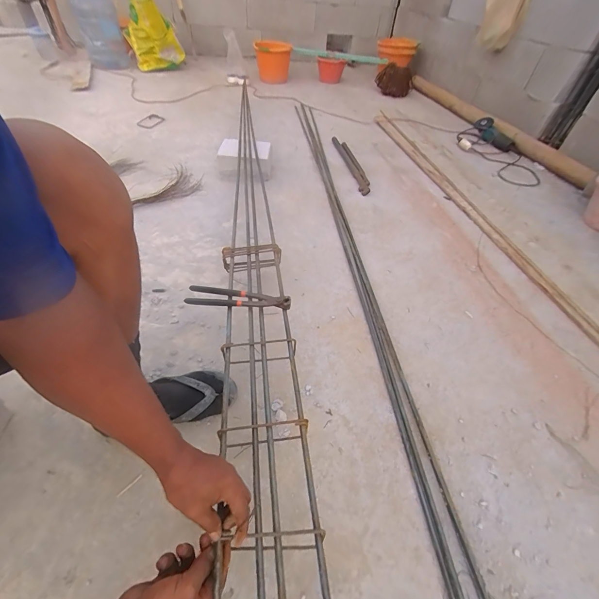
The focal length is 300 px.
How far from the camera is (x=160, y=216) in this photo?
1.11 metres

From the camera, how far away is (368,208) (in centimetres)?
143.2

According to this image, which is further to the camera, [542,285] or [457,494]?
[542,285]

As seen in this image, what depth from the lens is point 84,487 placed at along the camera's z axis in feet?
1.72

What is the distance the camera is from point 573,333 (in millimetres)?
890

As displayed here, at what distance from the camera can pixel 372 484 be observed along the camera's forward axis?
553 millimetres

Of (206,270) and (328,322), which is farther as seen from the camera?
(206,270)

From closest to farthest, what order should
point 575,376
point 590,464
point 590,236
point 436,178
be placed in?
point 590,464
point 575,376
point 590,236
point 436,178

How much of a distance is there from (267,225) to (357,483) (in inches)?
29.68

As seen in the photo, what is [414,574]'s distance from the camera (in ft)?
1.58

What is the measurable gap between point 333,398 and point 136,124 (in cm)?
195.0

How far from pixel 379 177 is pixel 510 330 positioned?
108.5 cm

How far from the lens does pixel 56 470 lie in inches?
21.18

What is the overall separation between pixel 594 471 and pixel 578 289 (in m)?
0.62

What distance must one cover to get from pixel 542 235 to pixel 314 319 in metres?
1.06

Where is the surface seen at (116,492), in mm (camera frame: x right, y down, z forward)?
(-319, 337, 525)

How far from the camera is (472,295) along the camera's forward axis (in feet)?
3.28

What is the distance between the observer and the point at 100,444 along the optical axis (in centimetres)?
57.6

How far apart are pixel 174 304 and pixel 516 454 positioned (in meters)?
0.87

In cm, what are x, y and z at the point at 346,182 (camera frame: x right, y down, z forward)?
(25.0, -61.8, 158.4)

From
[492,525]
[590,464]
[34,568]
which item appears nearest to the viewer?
[34,568]

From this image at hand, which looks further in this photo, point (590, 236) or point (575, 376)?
point (590, 236)

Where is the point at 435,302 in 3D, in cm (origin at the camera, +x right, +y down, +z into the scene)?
(41.9, 0.8, 92.9)
